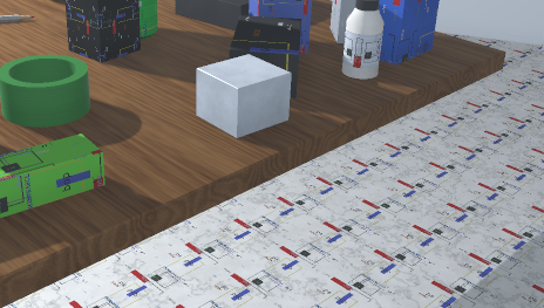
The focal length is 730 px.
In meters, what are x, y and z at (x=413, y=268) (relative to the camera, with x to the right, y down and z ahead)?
(0.358, 0.291, 1.885)

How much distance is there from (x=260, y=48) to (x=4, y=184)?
37.1cm

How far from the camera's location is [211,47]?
41.34 inches

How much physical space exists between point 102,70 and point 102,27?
0.192 ft

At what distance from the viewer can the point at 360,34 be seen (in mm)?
941

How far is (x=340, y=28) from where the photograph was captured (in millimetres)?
1076

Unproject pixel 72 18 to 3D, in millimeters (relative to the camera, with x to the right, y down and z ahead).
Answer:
(-273, -186, 982)

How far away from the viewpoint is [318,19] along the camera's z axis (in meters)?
1.189

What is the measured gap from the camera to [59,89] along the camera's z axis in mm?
788

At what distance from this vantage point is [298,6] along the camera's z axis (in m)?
1.008

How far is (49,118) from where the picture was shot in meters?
0.798

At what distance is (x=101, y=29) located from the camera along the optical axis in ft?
3.138

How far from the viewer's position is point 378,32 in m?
0.944

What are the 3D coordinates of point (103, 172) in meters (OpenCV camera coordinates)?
(-0.160, 0.018, 0.690)
